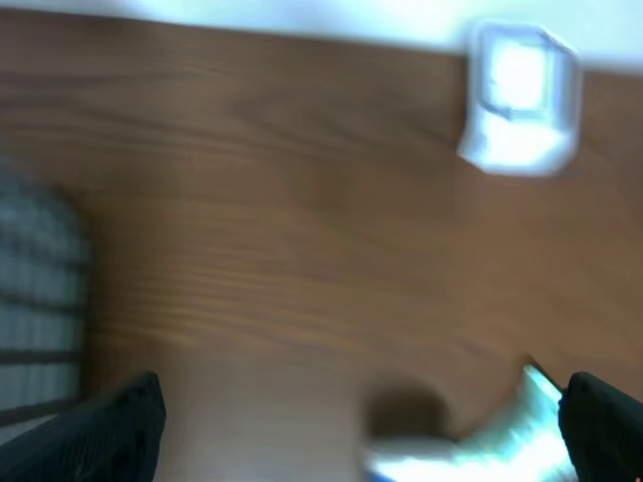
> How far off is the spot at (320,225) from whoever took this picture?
Approximately 44.6 centimeters.
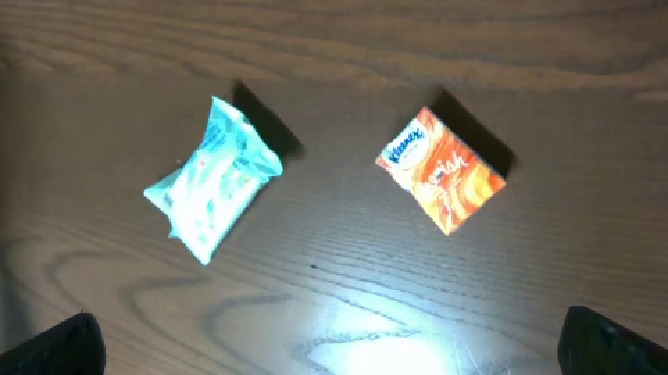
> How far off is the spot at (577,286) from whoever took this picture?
Approximately 30.2 centimeters.
